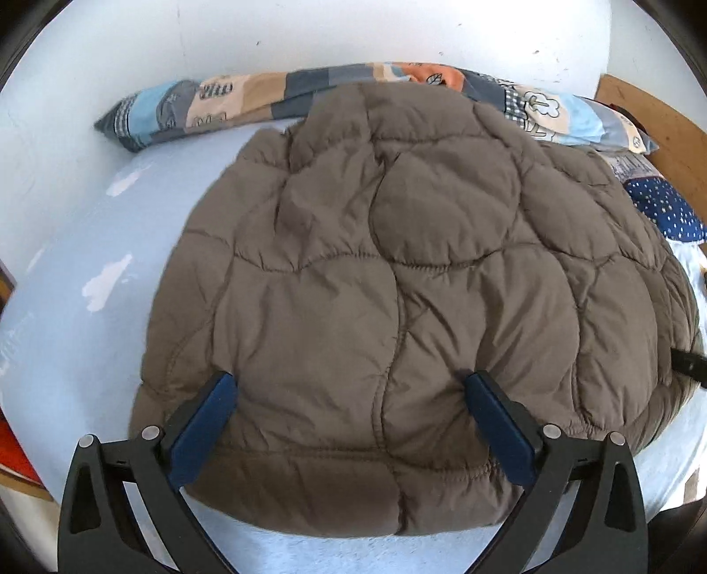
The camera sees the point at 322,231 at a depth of 6 in.
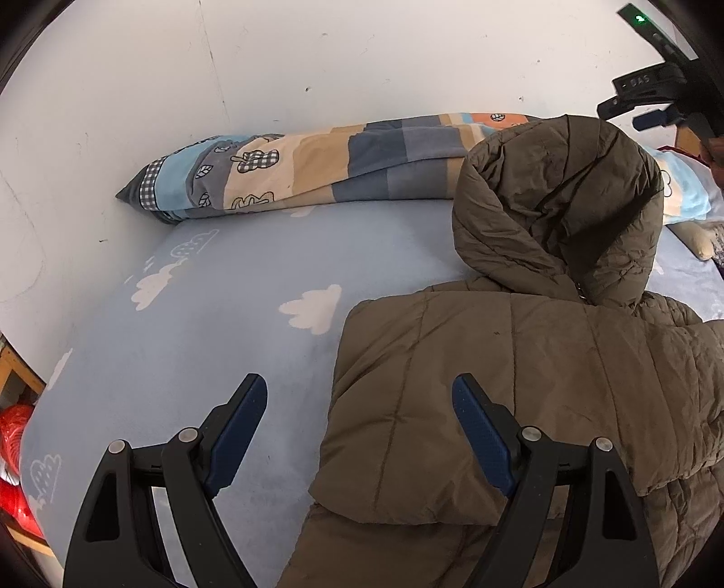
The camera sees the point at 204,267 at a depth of 18 in.
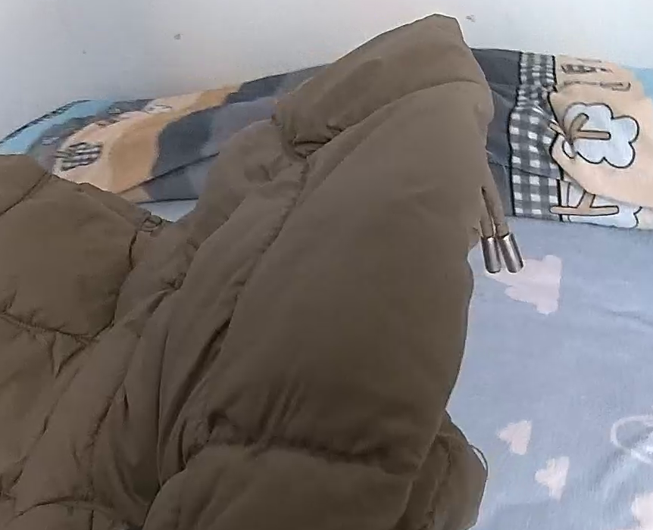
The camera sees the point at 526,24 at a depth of 32 in.
